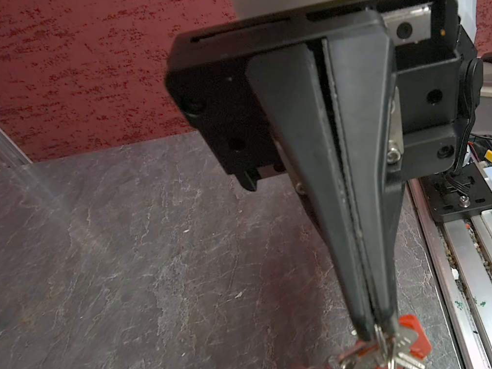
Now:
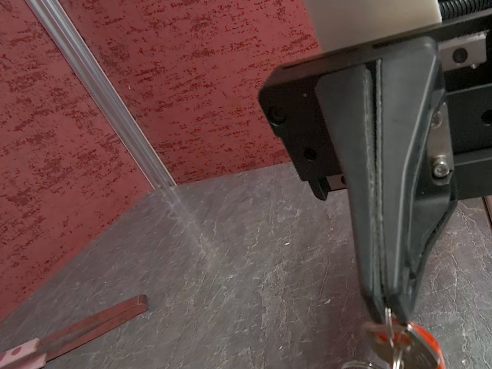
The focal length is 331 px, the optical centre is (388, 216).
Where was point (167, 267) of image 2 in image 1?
[22, 270]
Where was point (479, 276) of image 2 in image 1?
[401, 253]
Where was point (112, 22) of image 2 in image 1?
out of view
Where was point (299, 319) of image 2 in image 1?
[205, 318]
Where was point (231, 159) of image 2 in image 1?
[108, 129]
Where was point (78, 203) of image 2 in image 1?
out of view
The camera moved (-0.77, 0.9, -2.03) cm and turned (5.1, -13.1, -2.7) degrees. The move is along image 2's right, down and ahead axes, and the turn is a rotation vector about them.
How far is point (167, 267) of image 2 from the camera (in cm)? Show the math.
Match in image 1: (22, 270)
Lens distortion: small
With the camera's turn undone = (22, 270) rotated by (-5.1, 13.1, 2.7) degrees = (152, 275)
Parallax in x = 152 - 167 = -15 px
Pixels from centre = 152 - 388 = -236 px
Depth = (focal length * move right - pixels from centre * move ahead) / parallax = (331 * (-0.77) - (-236) * (-2.03)) / (-15) = (-254.87 - 479.08) / (-15) = -733.95 / (-15) = 48.9 cm
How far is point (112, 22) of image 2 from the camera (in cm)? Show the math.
Match in image 1: out of view, so can't triangulate
Depth ~ 63.6 cm
